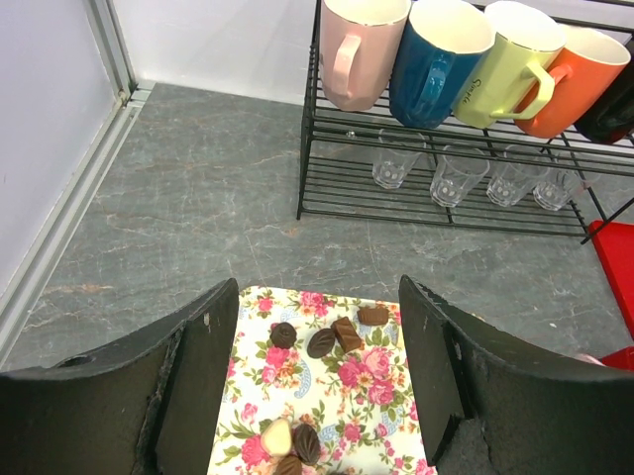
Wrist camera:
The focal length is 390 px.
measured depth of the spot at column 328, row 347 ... 41.8 cm
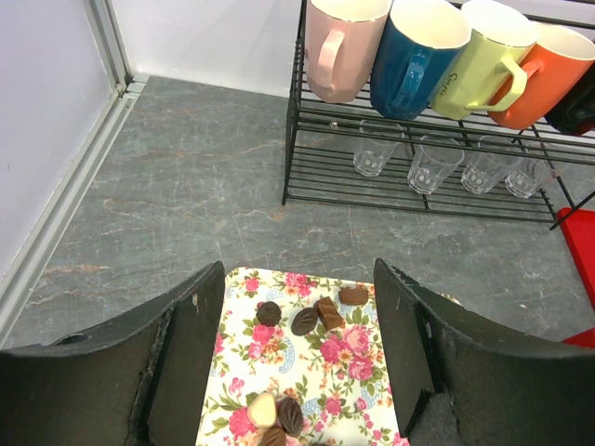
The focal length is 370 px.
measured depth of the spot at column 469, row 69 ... 38.2 cm
